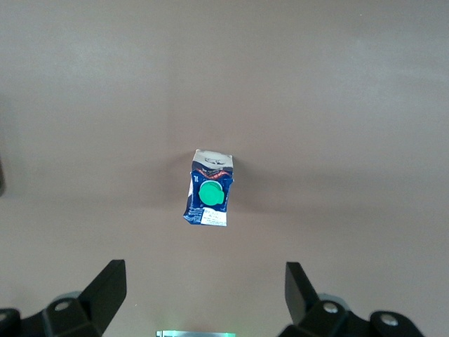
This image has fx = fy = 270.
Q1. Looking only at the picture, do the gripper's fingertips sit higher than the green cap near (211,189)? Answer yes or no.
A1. no

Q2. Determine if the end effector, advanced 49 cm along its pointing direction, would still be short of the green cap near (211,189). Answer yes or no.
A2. no

